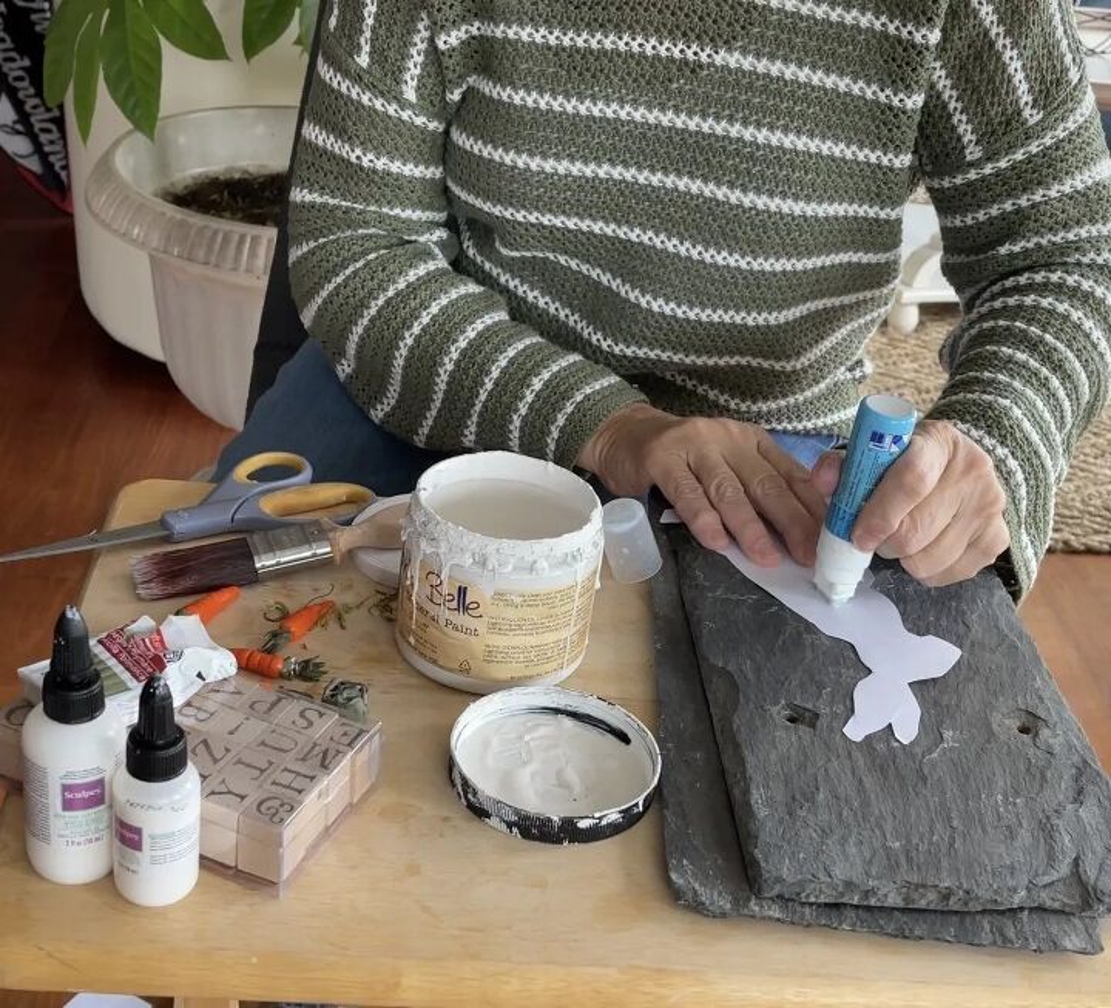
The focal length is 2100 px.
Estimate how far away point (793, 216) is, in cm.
127.4
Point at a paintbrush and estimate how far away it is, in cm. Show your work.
Position in the image: (261, 554)
Edges: (135, 582), (397, 527)
Span in the image = sqrt((397 - 135)^2 + (582 - 527)^2) = 268 px
True span: about 14.2 cm
Depth = focal length * true span / span in the image = 2100 * 14.2 / 268 = 111.3 cm
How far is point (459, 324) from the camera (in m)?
1.251
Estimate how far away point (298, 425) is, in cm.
137.2
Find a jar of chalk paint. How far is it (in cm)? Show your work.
Position in the image: (499, 573)
Edges: (477, 690), (520, 456)
Span in the image = sqrt((520 - 477)^2 + (690 - 456)^2) = 238 px
True span: about 11.7 cm
Depth = focal length * true span / span in the image = 2100 * 11.7 / 238 = 103.2 cm
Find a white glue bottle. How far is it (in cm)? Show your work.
Position in the image: (71, 763)
Edges: (68, 883), (71, 605)
Span in the image = sqrt((71 - 68)^2 + (883 - 605)^2) = 278 px
True span: about 11.8 cm
Depth = focal length * true span / span in the image = 2100 * 11.8 / 278 = 89.1 cm
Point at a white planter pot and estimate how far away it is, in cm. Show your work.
Position in the image: (196, 243)
Edges: (184, 113), (215, 419)
Span in the image = sqrt((215 - 184)^2 + (419 - 113)^2) = 308 px
True span: about 30.6 cm
Depth = focal length * true span / span in the image = 2100 * 30.6 / 308 = 208.6 cm
